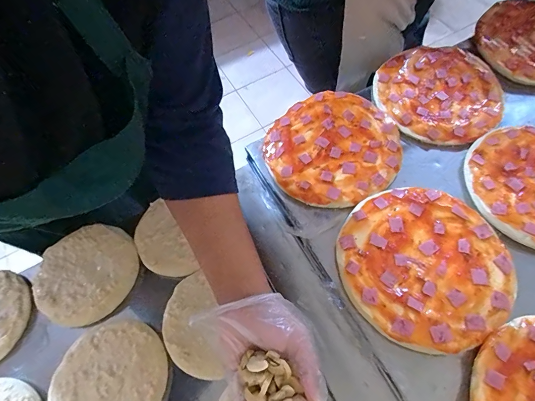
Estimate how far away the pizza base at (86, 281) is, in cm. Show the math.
Opposite edges: (32, 279), (137, 279)
Real size: about 15.7 cm
Size in the image = 137 - 32 = 105 px
Focal length: about 320 px
Depth = focal length * real size / size in the image = 320 * 15.7 / 105 = 47.8 cm
